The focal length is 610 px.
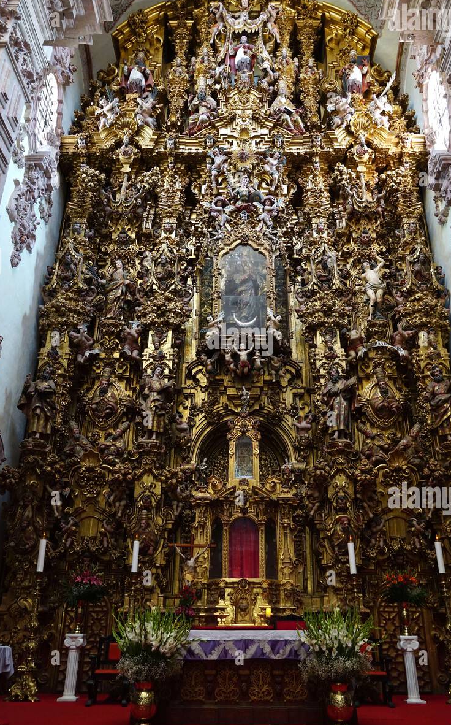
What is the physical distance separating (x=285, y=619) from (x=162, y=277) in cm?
800

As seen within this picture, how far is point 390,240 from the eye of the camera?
586 inches

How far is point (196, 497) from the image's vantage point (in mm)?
12431

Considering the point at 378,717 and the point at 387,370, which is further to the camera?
the point at 387,370

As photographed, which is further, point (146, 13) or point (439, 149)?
point (146, 13)

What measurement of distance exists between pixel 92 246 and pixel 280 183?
501cm

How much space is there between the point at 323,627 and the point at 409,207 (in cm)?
1089

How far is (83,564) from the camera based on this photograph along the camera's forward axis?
11708mm

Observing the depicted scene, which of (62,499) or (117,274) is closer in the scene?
(62,499)

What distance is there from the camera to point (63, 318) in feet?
43.5

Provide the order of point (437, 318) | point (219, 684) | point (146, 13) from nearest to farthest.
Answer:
point (219, 684) → point (437, 318) → point (146, 13)

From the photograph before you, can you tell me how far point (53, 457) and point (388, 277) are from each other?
8.59 meters

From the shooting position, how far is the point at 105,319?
1384 centimetres

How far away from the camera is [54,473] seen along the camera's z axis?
1184cm

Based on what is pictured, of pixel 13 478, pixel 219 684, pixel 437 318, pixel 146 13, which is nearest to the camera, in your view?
pixel 219 684

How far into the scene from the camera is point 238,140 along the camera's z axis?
15682 millimetres

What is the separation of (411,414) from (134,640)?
329 inches

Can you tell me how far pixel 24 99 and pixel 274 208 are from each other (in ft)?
22.3

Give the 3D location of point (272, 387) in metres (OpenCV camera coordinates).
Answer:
(1.07, 0.58, 13.74)

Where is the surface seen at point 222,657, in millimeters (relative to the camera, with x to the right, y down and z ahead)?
(-39, 3525, 7210)

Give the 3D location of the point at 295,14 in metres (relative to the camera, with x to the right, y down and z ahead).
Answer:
(2.04, -10.17, 17.77)

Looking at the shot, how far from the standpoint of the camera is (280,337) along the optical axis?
13581 millimetres

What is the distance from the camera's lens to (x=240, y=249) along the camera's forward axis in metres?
14.8
